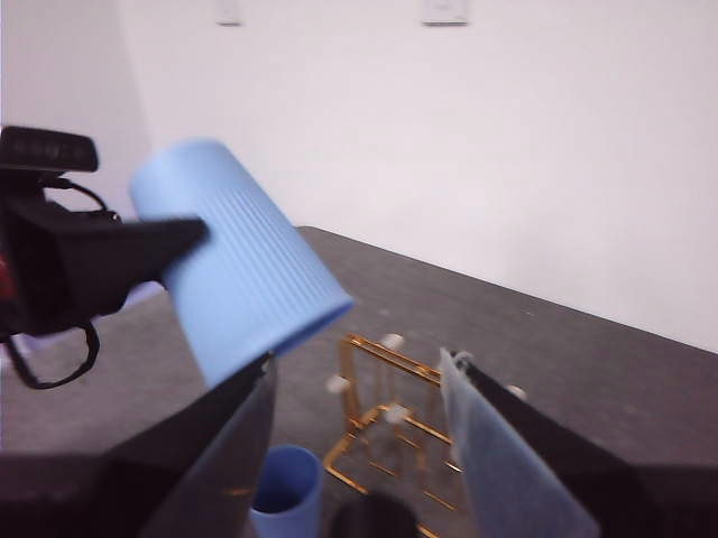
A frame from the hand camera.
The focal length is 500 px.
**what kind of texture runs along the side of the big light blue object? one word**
Ridged

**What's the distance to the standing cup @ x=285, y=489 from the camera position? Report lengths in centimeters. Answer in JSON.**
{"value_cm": 56}

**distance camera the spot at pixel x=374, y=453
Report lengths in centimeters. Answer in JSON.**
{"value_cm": 65}

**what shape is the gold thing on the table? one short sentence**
It's an open, boxy frame made of thin bars.

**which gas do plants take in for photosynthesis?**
Carbon dioxide

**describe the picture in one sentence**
A dark robot gripper on the left holds a tilted light blue cup over a dark grey table with a blue cup and a gold rack on it, while another gripper's fingers show at the bottom.

